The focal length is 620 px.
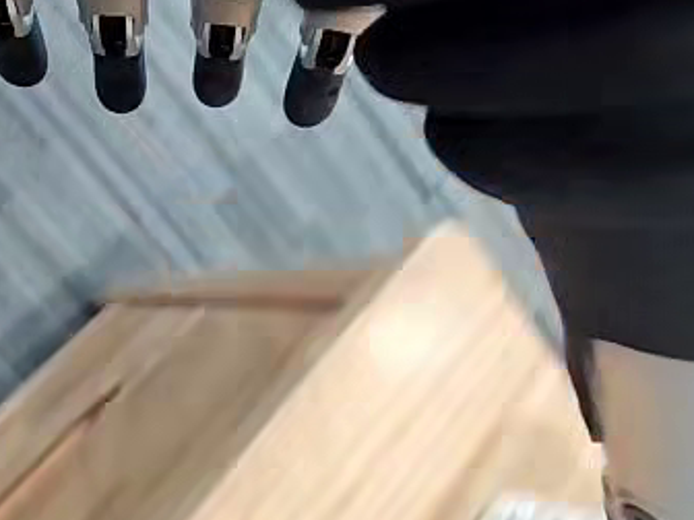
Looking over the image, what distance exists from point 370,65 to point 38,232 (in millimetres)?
627

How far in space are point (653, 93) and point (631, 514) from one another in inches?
2.08

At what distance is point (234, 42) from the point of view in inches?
6.88

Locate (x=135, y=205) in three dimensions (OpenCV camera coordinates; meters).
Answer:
(-0.233, -0.059, 0.661)

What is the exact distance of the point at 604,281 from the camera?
0.065 m

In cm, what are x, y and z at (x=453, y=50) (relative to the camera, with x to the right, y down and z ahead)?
(0.9, -1.8, 5.5)

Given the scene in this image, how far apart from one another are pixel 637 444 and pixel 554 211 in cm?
3.0

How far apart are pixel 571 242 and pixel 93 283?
25.25 inches

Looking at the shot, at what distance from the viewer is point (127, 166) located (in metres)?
0.655

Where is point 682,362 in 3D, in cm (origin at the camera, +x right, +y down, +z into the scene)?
(3.1, 0.9, 6.7)

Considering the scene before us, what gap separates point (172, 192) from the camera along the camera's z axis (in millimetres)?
684

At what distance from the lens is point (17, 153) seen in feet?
1.936

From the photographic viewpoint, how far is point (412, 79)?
60 millimetres

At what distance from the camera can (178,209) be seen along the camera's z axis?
2.263ft

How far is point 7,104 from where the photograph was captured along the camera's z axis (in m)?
0.582

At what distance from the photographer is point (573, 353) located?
3.04 inches
